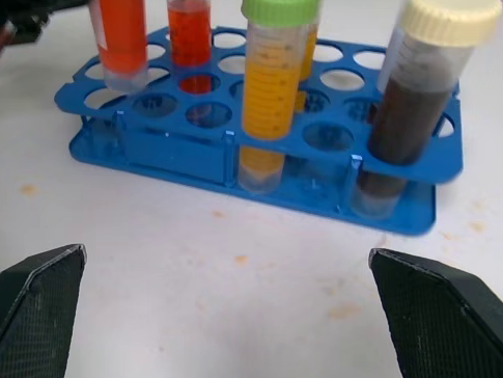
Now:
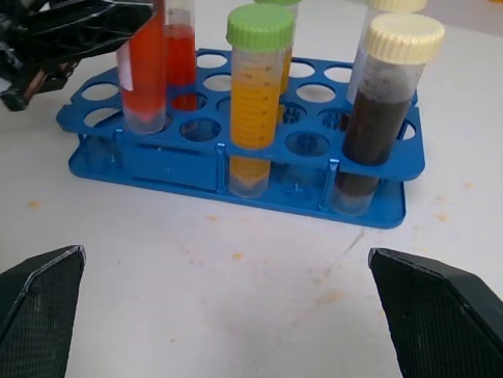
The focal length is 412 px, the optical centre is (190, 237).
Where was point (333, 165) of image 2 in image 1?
[355, 163]
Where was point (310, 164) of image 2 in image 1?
[330, 160]
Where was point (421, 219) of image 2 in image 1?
[453, 227]
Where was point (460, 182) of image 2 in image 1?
[501, 187]
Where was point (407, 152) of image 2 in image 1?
[442, 151]
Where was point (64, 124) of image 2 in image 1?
[62, 103]
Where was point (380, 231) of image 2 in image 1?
[404, 238]
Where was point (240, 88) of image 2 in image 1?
[254, 70]
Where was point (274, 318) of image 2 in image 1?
[277, 331]
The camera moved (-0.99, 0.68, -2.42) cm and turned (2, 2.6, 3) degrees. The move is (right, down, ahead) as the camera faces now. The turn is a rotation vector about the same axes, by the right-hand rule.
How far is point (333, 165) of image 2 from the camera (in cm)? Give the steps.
Same point in image 1: (355, 163)
Lens distortion: small
Corrected for the turn = (355, 163) rotated by (-2, -2.6, -3) degrees = (329, 171)
Disparity in y = 171 - 165 = 6 px, too small to triangulate
Estimated depth ≈ 24.6 cm
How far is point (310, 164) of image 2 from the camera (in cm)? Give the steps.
Same point in image 1: (330, 160)
Lens distortion: small
Corrected for the turn = (330, 160) rotated by (-2, -2.6, -3) degrees = (305, 169)
Disparity in x = 305 - 310 = -5 px, too small to triangulate
Estimated depth ≈ 24.5 cm
